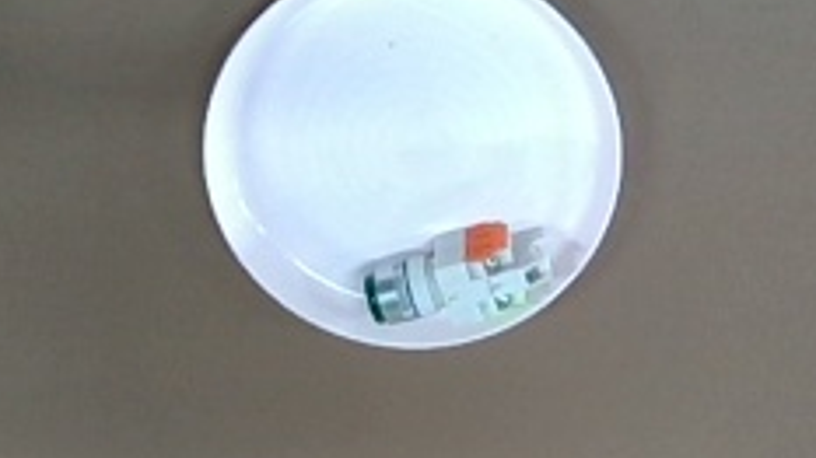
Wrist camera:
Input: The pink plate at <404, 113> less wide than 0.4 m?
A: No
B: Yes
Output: B
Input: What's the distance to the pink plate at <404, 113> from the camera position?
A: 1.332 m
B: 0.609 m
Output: B
